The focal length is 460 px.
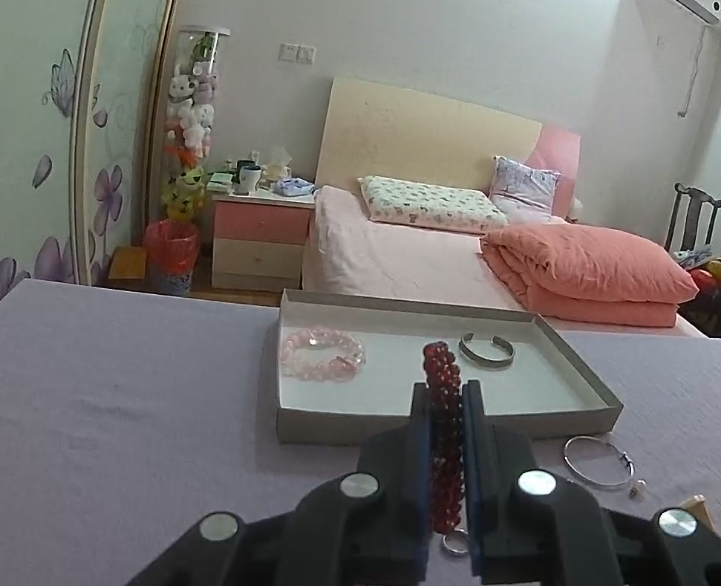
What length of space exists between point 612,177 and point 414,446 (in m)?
3.059

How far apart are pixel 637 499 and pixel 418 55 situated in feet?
7.481

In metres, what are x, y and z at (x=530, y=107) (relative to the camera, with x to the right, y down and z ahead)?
(0.932, -1.064, 2.310)

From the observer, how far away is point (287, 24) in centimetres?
195.5

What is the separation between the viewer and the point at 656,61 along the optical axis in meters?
2.245

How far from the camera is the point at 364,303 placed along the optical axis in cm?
53.4

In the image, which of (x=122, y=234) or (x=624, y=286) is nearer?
(x=624, y=286)

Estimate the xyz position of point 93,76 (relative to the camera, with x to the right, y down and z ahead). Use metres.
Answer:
(-0.916, -0.683, 1.195)

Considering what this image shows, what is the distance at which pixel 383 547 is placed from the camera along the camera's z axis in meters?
0.066

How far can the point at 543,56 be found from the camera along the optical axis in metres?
2.182

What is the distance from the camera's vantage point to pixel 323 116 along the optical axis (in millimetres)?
2191

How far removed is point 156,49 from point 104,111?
24.89 inches

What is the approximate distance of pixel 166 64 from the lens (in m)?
1.891

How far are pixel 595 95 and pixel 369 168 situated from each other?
1465 millimetres

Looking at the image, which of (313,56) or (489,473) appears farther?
(313,56)

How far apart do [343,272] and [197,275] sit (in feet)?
3.382

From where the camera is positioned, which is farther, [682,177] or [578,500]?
[682,177]

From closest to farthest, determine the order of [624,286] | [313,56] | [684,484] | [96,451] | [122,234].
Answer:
[96,451]
[684,484]
[624,286]
[122,234]
[313,56]

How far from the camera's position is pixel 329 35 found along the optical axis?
2011 mm

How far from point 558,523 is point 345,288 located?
1.311m

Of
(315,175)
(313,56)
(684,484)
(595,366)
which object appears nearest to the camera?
(684,484)

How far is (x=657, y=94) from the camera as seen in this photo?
2.357 meters

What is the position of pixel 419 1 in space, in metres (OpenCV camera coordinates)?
(0.240, -1.489, 1.979)
